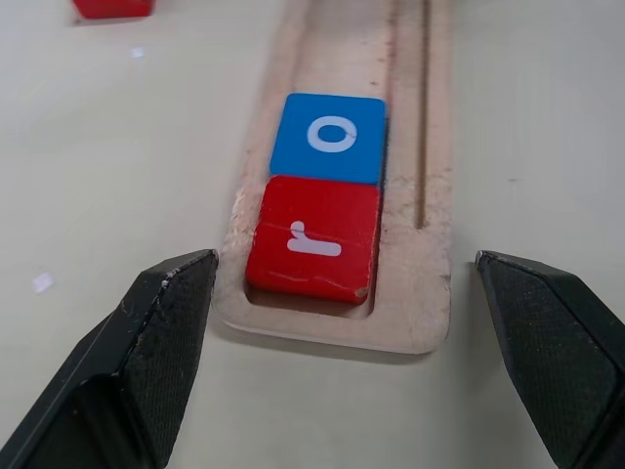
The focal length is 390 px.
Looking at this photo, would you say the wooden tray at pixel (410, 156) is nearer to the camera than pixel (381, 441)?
no
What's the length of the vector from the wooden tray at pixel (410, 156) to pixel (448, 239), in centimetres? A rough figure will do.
3 centimetres
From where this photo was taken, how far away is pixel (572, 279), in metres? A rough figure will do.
0.07 metres
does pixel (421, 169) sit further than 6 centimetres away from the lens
yes
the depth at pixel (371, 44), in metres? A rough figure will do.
0.13 metres
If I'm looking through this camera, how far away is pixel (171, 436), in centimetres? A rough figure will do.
7 centimetres
